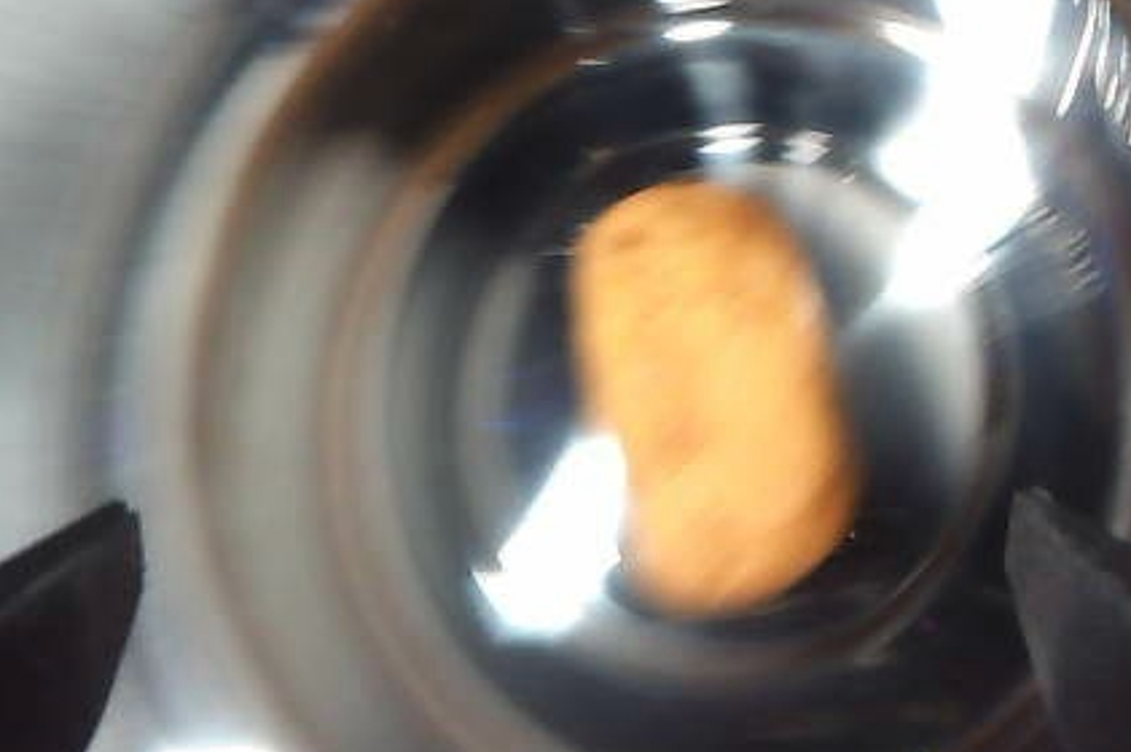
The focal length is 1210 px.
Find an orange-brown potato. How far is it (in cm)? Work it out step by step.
Position in the image: (699, 331)
Endpoints: (666, 183), (758, 603)
Size in the image = √((758 − 666)² + (603 − 183)²) = 430 px
Physical size ≈ 9.2 cm
Depth = focal length × physical size / size in the image = 1210 × 9.2 / 430 = 25.9 cm
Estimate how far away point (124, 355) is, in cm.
24.5
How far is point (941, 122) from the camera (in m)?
0.267
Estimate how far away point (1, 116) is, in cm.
43.8
